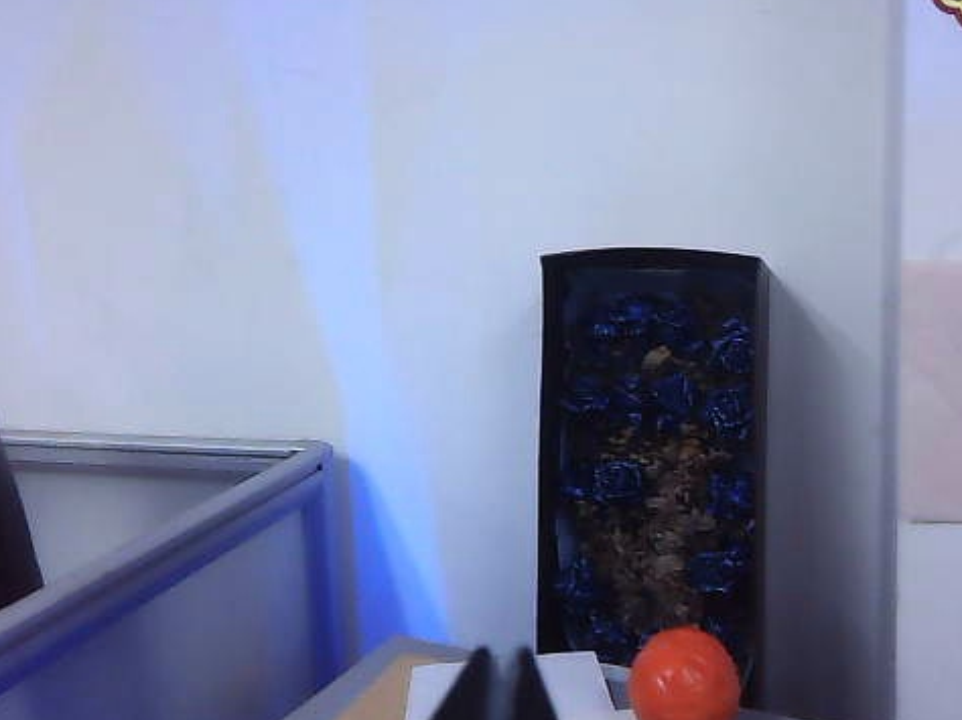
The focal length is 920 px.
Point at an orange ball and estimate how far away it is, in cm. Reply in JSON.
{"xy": [682, 672], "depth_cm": 61.3}
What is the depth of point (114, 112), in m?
1.12
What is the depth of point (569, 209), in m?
0.99
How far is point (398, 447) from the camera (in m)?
1.08
